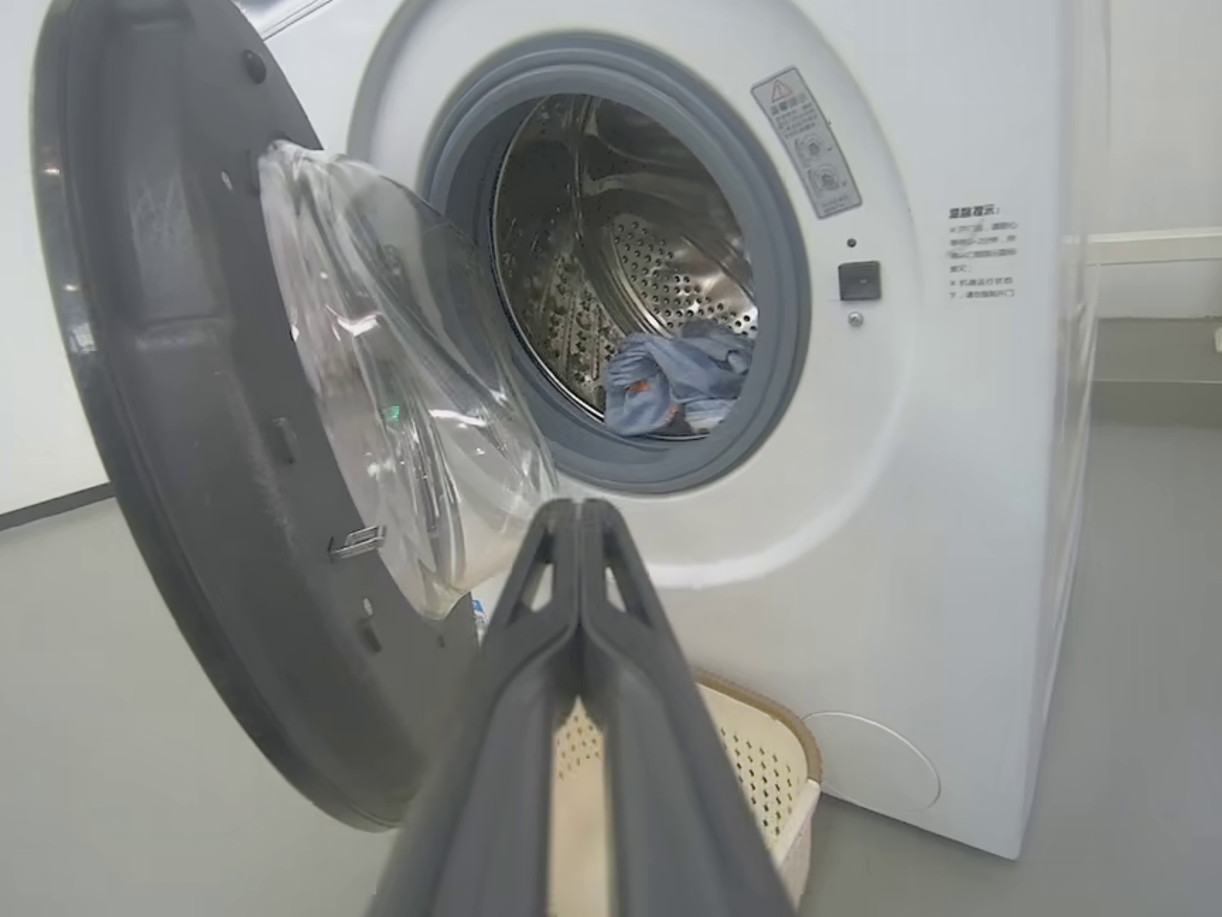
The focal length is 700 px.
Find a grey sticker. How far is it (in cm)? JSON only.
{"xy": [787, 101], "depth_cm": 37.0}
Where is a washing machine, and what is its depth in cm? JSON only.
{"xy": [710, 112], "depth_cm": 39.7}
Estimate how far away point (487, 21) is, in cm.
45.0
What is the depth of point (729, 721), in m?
0.587
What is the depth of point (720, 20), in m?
0.371
